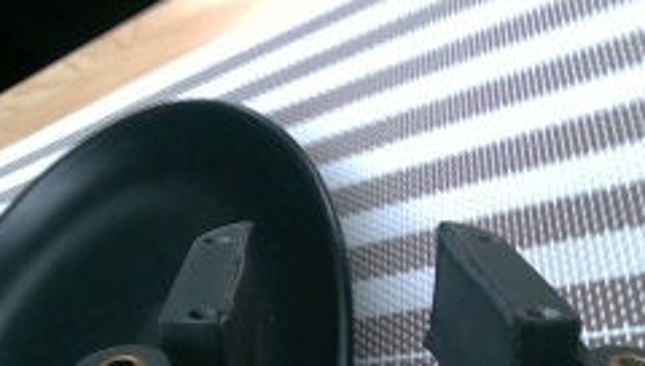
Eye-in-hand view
In this picture, how far from the camera is the plate @ x=92, y=278? Reply in plain English.

Roughly 217 millimetres from the viewpoint.

Assess if point x=614, y=95 is at a larger distance from the camera than point x=157, y=74. (yes/no)

no

Give the range difference of point x=538, y=117 relative to point x=485, y=348. Reply in plain English.

80 millimetres more distance.

How much more distant from the viewpoint is point x=415, y=184 than point x=482, y=343? Reply in plain English.

The gap is 89 millimetres.

Straight-line distance, point x=482, y=343 to the plate @ x=92, y=278? Reply in plain English.

Roughly 176 millimetres in a straight line.

So how far away from us is point x=407, y=176 in this picture? Reply in plain English.

The depth is 174 millimetres.

Find the distance between point x=157, y=74 and point x=485, y=348. Reply in plain English.

roughly 252 millimetres

